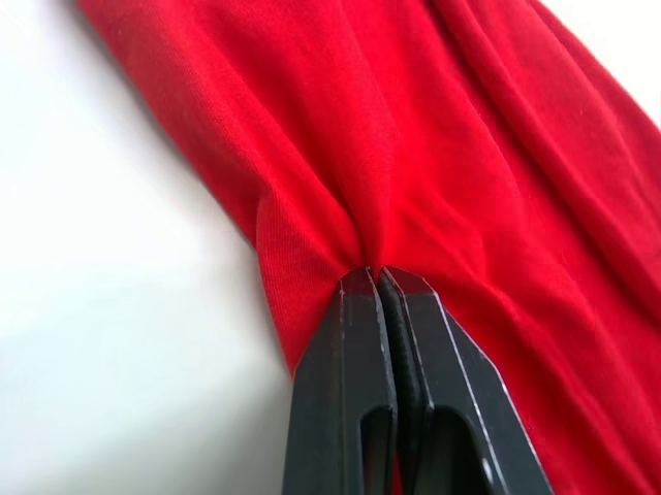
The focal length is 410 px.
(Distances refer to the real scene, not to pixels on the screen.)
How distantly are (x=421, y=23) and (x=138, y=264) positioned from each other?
0.11 m

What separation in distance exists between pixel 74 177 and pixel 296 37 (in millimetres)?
64

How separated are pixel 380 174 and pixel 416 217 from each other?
0.047 feet

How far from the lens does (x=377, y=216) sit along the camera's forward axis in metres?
0.09

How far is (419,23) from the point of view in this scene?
5.01 inches

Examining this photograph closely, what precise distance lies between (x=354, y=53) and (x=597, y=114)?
0.270 feet

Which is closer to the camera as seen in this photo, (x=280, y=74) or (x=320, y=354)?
(x=320, y=354)

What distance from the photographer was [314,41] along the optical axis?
103 mm

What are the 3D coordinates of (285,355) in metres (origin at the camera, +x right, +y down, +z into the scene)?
(-0.010, 0.023, 0.087)

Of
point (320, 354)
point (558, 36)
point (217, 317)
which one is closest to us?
point (320, 354)

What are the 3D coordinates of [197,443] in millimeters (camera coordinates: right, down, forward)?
(-26, 39, 80)

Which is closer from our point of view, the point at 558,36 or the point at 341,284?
the point at 341,284

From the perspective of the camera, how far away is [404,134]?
112 mm

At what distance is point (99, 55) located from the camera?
105 millimetres

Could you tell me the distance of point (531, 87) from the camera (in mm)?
132

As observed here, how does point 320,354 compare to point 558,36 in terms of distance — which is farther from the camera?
point 558,36

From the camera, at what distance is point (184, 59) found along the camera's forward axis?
92mm

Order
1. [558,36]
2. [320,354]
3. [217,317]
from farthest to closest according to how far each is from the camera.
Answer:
[558,36] > [217,317] > [320,354]

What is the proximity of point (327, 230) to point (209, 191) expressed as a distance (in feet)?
0.10

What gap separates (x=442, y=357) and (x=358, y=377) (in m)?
0.01

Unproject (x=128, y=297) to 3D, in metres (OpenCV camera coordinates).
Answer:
(-0.044, 0.011, 0.088)

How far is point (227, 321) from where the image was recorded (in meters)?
0.09

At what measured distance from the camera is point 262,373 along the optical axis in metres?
0.09
